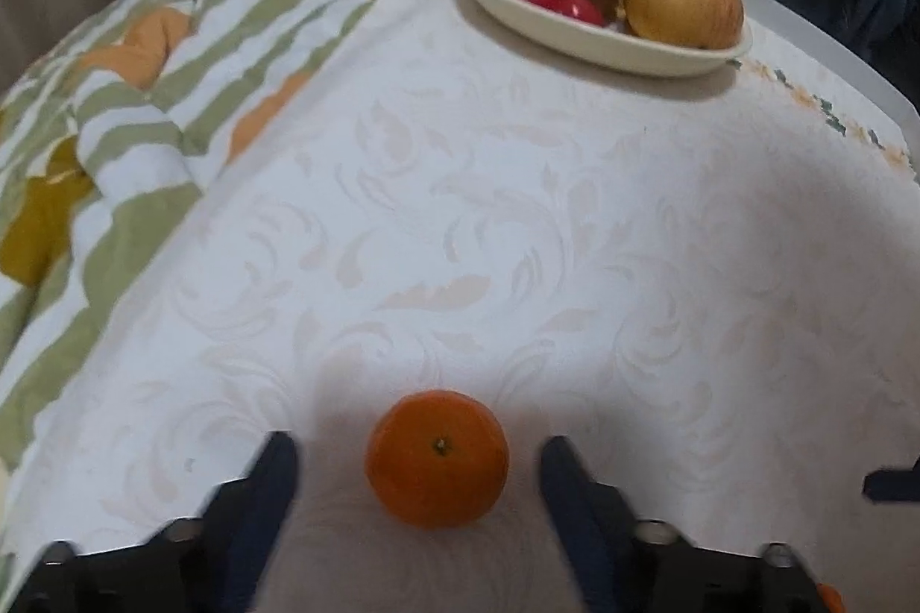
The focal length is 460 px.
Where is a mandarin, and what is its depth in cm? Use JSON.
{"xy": [436, 459], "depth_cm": 10.1}
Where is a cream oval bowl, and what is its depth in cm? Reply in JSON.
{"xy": [610, 43], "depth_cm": 17.6}
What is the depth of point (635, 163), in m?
0.179
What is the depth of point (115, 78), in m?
0.459
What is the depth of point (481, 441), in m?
0.105
